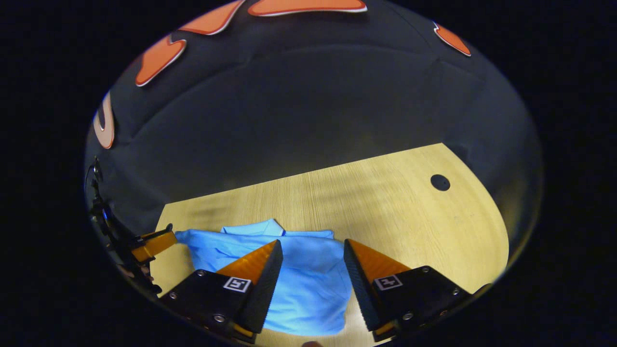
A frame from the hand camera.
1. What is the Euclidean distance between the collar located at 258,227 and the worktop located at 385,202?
27.6 centimetres
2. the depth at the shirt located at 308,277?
21.3 centimetres
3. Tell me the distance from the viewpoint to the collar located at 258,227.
30.9 centimetres
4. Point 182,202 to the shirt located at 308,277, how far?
56.2 centimetres
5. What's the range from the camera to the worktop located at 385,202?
28.3 centimetres
